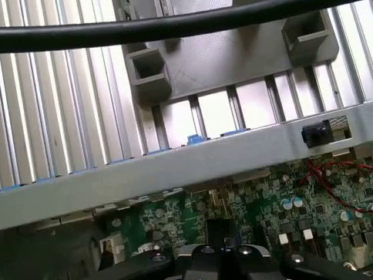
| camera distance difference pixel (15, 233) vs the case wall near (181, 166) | 5 centimeters |
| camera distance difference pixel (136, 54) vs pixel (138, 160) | 14 centimeters |
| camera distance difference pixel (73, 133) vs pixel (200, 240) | 5 centimeters |
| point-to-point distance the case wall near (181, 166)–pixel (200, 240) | 17 centimeters |
